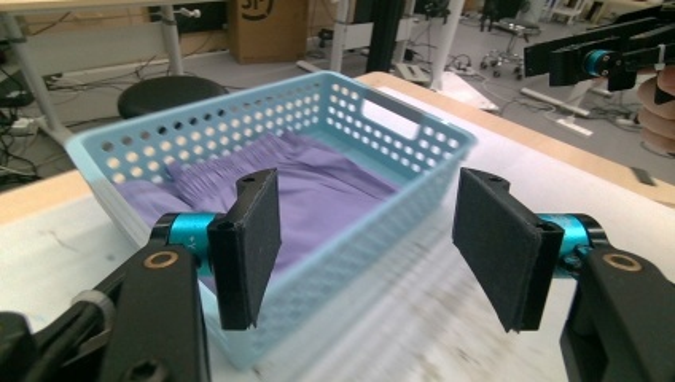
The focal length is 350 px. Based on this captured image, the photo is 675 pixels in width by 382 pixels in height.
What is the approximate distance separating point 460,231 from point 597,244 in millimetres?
38

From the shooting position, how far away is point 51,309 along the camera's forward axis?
0.239 m

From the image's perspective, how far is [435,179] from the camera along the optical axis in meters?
0.305

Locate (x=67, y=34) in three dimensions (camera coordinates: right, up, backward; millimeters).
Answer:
(-1059, 616, -1345)

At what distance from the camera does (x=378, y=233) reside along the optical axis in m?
0.267

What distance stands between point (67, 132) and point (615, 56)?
1.793 meters

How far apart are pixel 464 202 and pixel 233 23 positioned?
2.543 meters

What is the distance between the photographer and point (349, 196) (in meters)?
0.360

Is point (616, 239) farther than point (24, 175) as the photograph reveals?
No

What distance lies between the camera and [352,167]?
0.381 metres

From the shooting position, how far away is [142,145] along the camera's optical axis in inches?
11.78

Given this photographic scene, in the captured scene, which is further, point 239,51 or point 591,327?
point 239,51

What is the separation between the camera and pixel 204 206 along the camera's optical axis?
0.966ft

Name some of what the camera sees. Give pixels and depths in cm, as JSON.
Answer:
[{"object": "cloth", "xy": [319, 183], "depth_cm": 36.2}]

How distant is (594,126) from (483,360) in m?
2.654

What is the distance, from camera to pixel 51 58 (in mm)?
1336

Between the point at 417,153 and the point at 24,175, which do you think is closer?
the point at 417,153

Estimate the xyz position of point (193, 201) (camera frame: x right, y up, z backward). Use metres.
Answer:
(-0.127, -0.009, -0.303)
